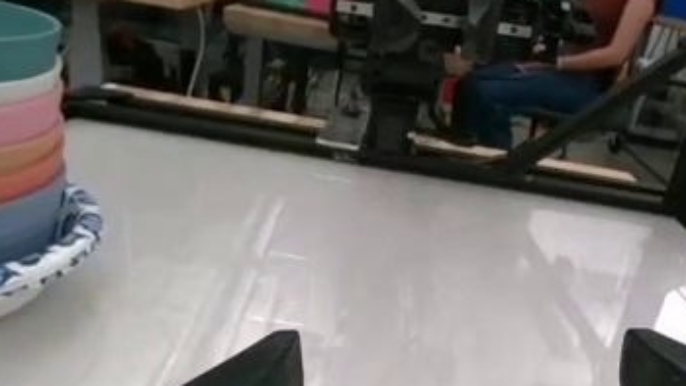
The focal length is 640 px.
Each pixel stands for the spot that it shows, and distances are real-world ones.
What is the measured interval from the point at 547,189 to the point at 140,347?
55.2cm

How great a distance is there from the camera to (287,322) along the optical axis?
424 mm

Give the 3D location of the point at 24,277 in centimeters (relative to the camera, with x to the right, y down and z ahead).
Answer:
(-17.1, 4.6, 35.6)

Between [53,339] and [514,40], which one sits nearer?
[53,339]

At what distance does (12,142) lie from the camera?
35.1cm

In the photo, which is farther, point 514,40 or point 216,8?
point 216,8

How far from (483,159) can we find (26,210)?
56.2 cm

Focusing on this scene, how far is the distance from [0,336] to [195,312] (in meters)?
0.11

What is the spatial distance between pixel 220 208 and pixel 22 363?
26.7 cm

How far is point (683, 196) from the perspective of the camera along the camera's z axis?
2.511 feet

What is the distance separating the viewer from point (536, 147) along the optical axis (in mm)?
766

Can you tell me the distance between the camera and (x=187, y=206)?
59.6cm

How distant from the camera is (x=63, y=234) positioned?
1.423 feet

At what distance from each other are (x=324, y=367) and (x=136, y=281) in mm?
157

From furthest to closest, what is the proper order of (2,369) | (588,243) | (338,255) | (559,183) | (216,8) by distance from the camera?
(216,8), (559,183), (588,243), (338,255), (2,369)

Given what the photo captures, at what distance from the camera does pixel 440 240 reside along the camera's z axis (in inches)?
23.46

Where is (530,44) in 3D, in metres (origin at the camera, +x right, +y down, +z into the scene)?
(0.174, -0.137, 0.585)

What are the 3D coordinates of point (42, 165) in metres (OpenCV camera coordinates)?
(-0.168, -0.014, 0.377)

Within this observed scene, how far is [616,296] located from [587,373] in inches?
5.62

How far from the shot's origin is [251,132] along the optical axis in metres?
0.82

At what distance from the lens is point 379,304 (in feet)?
1.52

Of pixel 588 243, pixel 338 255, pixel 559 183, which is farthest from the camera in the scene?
pixel 559 183

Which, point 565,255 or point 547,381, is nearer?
point 547,381
